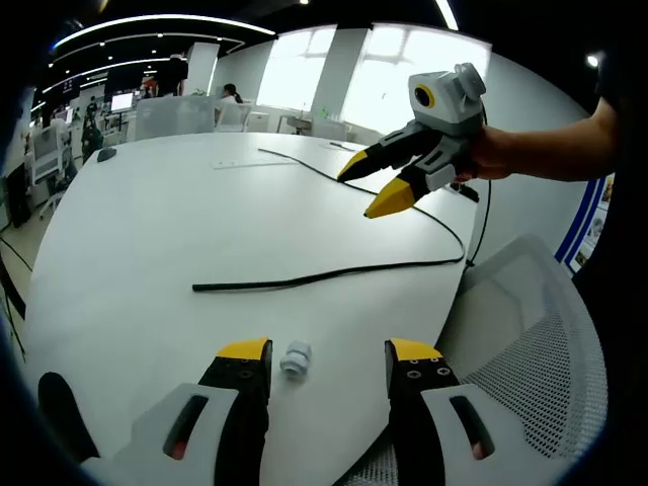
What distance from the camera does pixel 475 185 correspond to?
6.570 feet

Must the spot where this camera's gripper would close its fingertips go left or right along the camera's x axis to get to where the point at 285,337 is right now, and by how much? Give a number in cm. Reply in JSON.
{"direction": "left", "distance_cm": 4.3}

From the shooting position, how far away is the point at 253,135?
1016 millimetres

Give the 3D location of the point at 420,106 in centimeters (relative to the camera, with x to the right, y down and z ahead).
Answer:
(10.3, -15.3, 18.4)

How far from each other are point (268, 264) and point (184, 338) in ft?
0.452

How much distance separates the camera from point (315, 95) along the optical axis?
10.191 ft

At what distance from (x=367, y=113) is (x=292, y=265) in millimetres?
3214

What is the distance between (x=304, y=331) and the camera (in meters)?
0.197

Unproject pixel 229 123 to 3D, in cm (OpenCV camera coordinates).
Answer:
(-134.0, -167.6, 235.9)

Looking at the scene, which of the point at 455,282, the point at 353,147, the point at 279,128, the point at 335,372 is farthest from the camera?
the point at 279,128

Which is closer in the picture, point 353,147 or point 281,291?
point 281,291

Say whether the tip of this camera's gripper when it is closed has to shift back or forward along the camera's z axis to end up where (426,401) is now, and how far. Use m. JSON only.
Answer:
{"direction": "back", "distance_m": 0.063}

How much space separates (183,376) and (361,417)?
15.1cm

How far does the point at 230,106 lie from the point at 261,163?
2543 millimetres

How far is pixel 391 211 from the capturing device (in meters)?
0.198

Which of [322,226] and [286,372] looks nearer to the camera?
[286,372]

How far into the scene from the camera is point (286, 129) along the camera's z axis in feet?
10.766

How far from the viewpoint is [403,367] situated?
7.8cm

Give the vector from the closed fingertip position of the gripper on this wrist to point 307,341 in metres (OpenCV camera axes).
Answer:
(-0.023, 0.032, 0.073)

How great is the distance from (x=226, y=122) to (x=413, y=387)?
315.8 centimetres

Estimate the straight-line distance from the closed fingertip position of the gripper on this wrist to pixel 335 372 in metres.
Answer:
0.077

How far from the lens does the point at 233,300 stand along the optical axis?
0.658 ft

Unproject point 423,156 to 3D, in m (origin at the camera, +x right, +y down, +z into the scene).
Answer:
(0.102, -0.095, 0.197)

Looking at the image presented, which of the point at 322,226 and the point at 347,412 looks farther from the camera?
the point at 322,226

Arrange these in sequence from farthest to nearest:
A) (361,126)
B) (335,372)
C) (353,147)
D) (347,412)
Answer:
(361,126) → (353,147) → (335,372) → (347,412)

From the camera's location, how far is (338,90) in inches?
109.90

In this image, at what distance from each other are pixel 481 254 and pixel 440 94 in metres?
2.583
